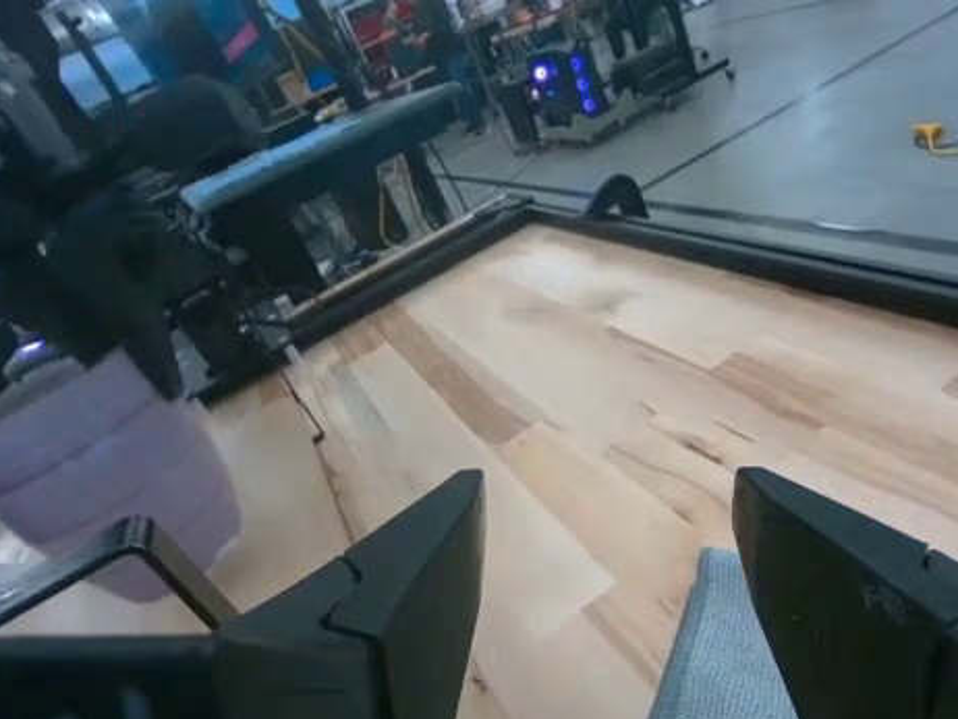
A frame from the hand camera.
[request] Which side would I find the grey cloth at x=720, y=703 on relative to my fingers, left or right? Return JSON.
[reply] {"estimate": "right"}
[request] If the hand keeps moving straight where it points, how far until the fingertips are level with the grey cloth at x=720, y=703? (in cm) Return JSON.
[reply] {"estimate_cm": 7}
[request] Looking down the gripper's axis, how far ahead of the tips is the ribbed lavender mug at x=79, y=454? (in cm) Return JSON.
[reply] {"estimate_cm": 15}
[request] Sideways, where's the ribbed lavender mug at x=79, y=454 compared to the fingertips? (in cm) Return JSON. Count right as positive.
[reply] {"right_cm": -20}
